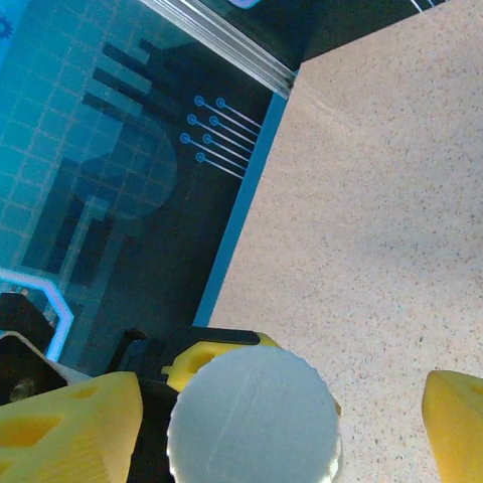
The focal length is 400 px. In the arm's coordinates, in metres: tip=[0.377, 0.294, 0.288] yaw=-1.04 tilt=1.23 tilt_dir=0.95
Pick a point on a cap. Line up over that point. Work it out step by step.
Cap: at (254, 418)
Spot straight below the gripper: (285, 392)
Gap right in the picture ≈ -0.006 m
Gap up in the picture ≈ -0.005 m
Picture right, in the arm's axes = (cos(yaw), sin(yaw)) = (cos(-1.04), sin(-1.04)) = (0.506, -0.862)
Picture up, in the arm's axes = (-sin(yaw), cos(yaw)) = (0.862, 0.506)
Move = gap right × picture right + gap up × picture up = -0.006 × (0.506, -0.862) + (-0.005) × (0.862, 0.506) = (-0.007, 0.003) m
Target = tip + move = (0.377, 0.294) + (-0.007, 0.003) = (0.370, 0.297) m
Distance to move = √((-0.007)² + 0.003²) = 0.008 m
Lined up to begin with (within 0.02 m)? 0.008 < 0.02, so yes
